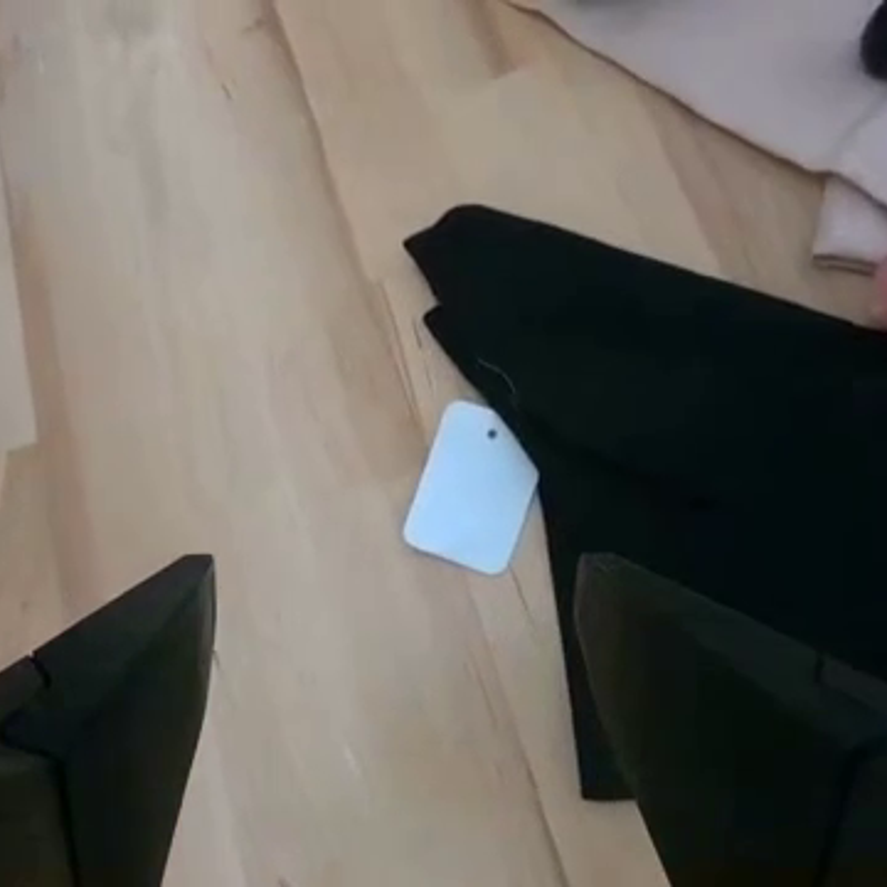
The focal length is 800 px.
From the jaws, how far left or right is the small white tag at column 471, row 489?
Right: 3.4cm
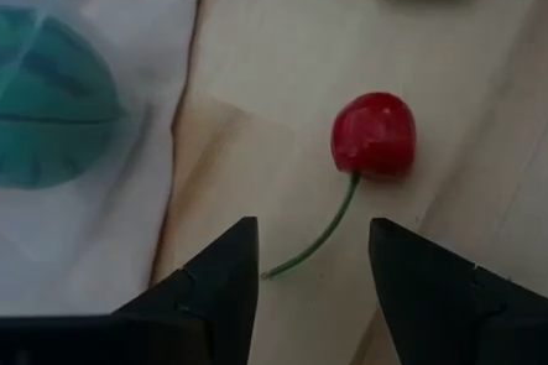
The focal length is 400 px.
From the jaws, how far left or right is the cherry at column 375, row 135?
Right: 1.6cm
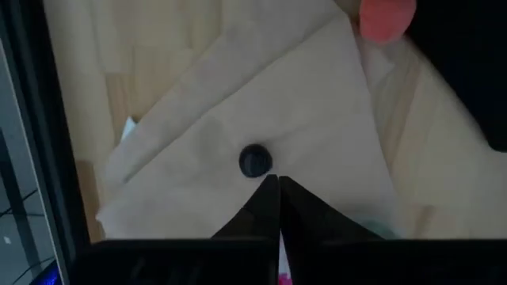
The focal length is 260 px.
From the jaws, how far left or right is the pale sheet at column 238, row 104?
Left: 2.3cm
